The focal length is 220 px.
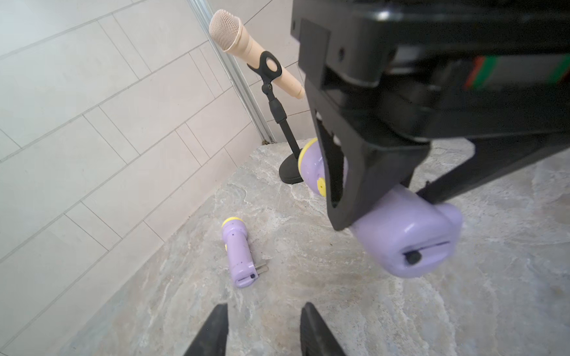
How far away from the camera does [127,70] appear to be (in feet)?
1.608

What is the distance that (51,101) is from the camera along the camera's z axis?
1.323ft

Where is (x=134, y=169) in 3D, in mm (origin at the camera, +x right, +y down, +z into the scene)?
(-371, -20, 507)

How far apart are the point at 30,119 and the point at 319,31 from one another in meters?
0.595

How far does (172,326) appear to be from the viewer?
30.9cm

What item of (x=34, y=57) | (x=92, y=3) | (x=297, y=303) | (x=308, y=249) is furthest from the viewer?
(x=92, y=3)

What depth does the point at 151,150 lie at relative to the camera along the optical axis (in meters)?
0.531

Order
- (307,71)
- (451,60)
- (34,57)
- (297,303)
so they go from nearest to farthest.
(451,60), (307,71), (297,303), (34,57)

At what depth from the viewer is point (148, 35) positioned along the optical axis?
518 mm

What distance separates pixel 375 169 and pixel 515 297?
0.654ft

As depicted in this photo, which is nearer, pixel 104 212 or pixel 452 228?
pixel 452 228

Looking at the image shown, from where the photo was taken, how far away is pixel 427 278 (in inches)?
8.58

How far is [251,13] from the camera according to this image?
54.8 centimetres

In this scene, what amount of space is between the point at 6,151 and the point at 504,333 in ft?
2.379

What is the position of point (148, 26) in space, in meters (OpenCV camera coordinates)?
(-0.335, -0.347, 0.518)

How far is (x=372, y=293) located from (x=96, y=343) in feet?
1.592

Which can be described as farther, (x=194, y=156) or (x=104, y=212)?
(x=194, y=156)

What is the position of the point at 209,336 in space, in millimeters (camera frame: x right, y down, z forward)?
(-27, 53, 73)

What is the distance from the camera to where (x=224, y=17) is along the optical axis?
1.071ft

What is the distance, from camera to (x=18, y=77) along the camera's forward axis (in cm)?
37.1

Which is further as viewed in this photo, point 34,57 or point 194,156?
point 194,156

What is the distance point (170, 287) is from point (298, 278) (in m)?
0.261
